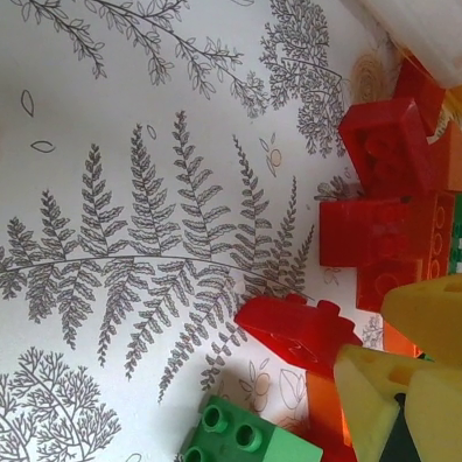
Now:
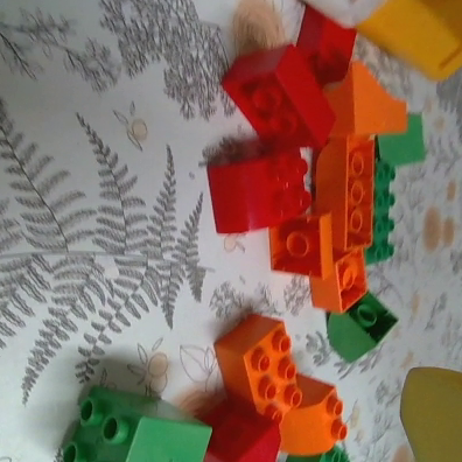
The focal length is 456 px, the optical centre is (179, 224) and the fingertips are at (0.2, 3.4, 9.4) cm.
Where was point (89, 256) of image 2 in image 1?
[226, 268]
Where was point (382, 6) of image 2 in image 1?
out of view
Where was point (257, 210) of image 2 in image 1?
[359, 248]
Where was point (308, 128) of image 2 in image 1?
[415, 177]
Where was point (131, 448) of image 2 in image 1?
[265, 457]
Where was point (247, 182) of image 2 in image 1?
[355, 220]
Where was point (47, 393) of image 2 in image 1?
[176, 396]
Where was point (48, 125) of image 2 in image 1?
[212, 142]
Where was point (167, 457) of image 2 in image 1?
out of view
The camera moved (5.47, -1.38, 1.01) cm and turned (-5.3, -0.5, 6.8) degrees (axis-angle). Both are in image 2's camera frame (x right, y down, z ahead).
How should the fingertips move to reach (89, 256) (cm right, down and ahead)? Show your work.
In image 1: (226, 268)
Lens distortion: small
Corrected for the turn = (226, 268) rotated by (5.3, 0.5, -6.8) degrees = (232, 220)
Shift in x = 232 - 89 = 143 px
Pixels from centre = 232 - 179 = 53 px
Depth = (focal length * move right - pixels from centre * move ahead) / shift = (456 * 5.47 - 53 * 1.01) / 143 = (2494.32 - 53.53) / 143 = 2440.79 / 143 = 17.1 cm
Right of the camera = (x - centre x) * depth / focal length = (89 - 179) * 17.1 / 456 = -3.4 cm
Down from the camera = (y - centre y) * depth / focal length = (256 - 224) * 17.1 / 456 = 1.2 cm
From the fingertips = (right, down, depth) - fingertips = (-3.4, 1.2, 17.1) - (0.2, 3.4, 9.4) = (-3.6, -2.2, 7.7) cm
Would the fingertips close on that exact spot? no
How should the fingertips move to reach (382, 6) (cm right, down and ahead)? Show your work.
In image 1: out of view, so can't triangulate
Depth by eye ≈ 23.3 cm
Right of the camera ≈ 10.5 cm
Down from the camera ≈ -11.3 cm
From the fingertips = (right, down, depth) - fingertips = (10.5, -11.3, 23.3) - (0.2, 3.4, 9.4) = (10.3, -14.7, 13.9) cm
Would the fingertips close on that exact spot? no
